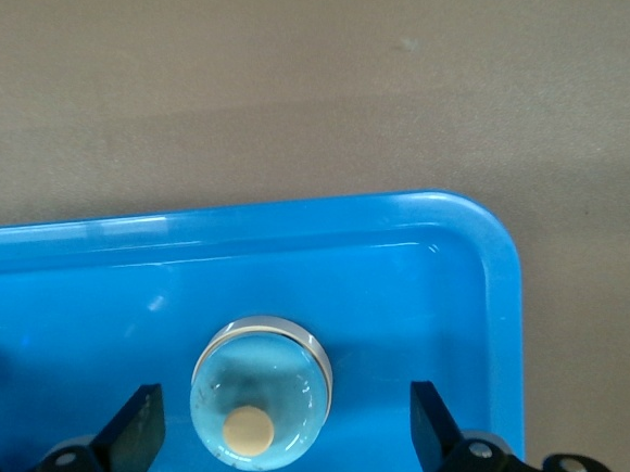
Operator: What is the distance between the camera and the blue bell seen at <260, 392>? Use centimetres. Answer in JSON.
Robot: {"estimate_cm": 16.5}
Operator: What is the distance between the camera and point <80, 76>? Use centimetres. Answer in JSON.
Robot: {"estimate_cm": 18.7}
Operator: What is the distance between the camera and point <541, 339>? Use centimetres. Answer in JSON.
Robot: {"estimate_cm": 19.5}
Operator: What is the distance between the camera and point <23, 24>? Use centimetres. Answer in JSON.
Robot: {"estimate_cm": 18.5}
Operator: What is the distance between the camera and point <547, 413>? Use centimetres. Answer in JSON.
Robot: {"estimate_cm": 19.9}
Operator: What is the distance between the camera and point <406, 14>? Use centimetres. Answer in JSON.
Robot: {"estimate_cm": 17.9}
